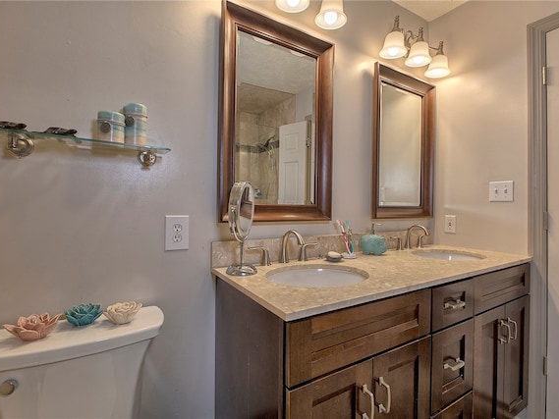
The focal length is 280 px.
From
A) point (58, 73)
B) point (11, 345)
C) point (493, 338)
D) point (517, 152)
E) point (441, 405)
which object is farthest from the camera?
point (517, 152)

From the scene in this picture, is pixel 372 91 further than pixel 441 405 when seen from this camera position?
Yes

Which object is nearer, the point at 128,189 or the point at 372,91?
the point at 128,189

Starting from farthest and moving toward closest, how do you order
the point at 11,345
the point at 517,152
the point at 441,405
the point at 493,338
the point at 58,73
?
the point at 517,152
the point at 493,338
the point at 441,405
the point at 58,73
the point at 11,345

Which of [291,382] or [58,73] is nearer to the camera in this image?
[291,382]

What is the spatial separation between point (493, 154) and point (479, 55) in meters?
0.60

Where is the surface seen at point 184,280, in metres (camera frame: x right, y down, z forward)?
(-0.36, 0.26, 1.03)

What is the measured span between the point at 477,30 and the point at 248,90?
149 cm

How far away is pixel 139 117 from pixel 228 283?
0.64m

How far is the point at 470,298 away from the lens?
1.11m

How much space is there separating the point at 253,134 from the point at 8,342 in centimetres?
100

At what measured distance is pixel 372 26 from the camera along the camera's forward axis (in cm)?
158

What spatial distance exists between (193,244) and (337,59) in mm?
1179

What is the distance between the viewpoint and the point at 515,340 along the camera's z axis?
1.33 metres

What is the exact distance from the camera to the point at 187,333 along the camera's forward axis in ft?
3.39

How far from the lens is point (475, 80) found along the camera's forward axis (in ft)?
5.44

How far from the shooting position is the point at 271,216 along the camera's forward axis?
1218mm

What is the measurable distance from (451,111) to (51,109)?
2042mm

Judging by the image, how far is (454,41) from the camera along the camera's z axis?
1765mm

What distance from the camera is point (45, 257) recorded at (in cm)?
82

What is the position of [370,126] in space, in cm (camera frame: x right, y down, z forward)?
(52, -47, 158)

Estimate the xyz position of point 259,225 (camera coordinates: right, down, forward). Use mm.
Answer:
(-87, 68, 1205)

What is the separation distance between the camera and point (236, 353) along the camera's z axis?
92cm
